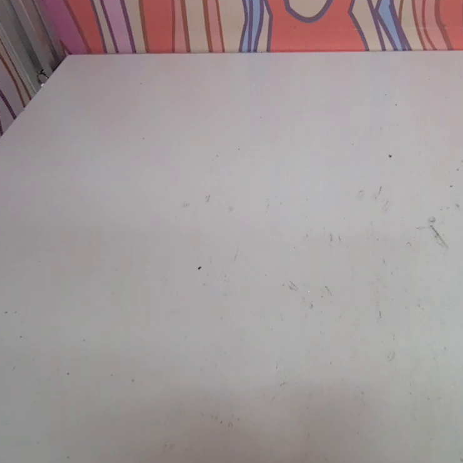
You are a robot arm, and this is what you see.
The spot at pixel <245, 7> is 0.8in above the work surface.
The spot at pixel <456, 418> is 0.0in above the work surface.
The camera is 6.8in above the work surface.
